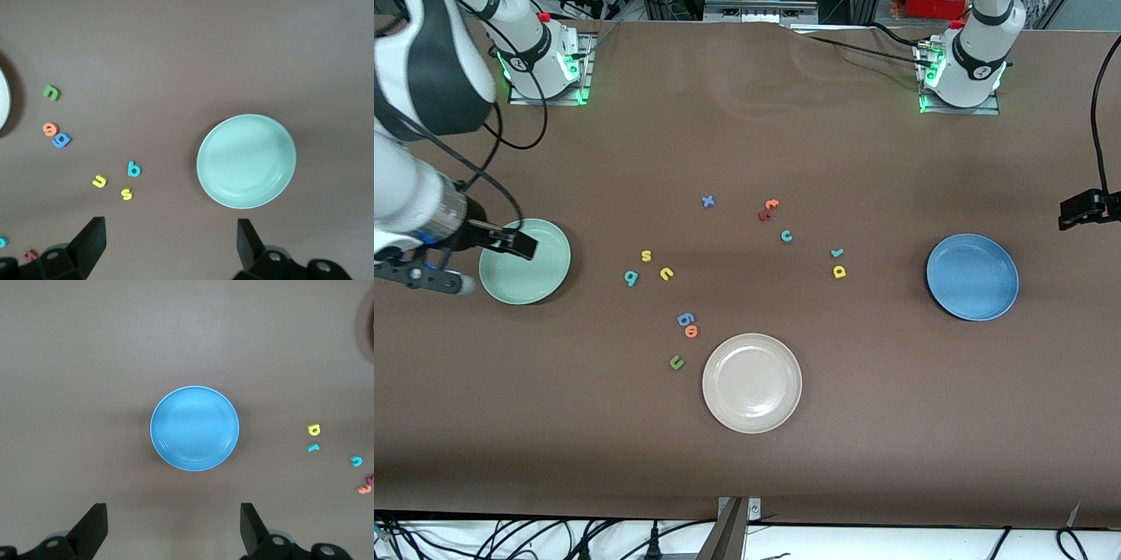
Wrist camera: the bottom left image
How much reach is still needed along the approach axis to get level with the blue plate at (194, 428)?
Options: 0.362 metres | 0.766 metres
0.362 metres
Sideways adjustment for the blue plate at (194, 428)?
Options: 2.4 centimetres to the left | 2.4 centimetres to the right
2.4 centimetres to the right
